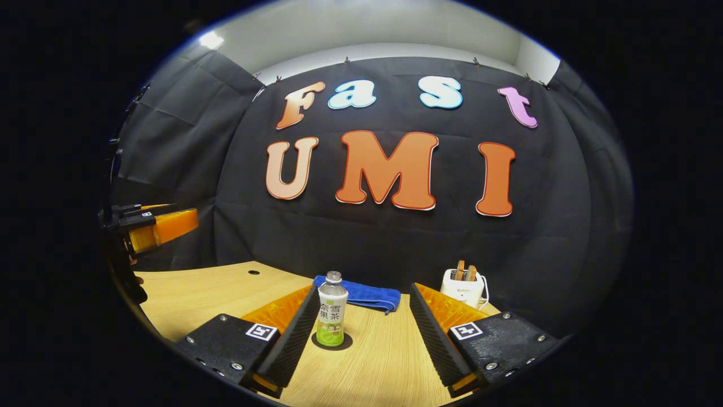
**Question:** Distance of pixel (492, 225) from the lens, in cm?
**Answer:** 50.2 cm.

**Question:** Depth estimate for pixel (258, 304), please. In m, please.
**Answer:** 0.414 m.

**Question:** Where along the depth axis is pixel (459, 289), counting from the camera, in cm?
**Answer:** 36.7 cm.

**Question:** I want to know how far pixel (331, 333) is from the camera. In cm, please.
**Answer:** 27.6 cm.

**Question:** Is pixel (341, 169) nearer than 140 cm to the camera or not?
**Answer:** Yes.

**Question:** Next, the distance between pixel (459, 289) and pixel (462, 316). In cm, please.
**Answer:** 37.2 cm.

